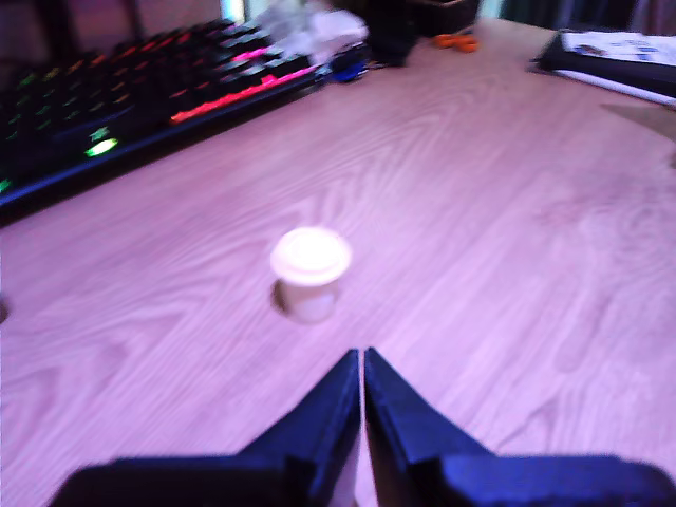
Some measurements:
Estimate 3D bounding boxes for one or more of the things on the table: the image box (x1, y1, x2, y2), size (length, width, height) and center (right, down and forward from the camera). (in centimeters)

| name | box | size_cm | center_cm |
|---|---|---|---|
| small white cup | [270, 227, 352, 323] | [3.2, 3.2, 4.1] | [-1.3, 1.5, 23.9] |

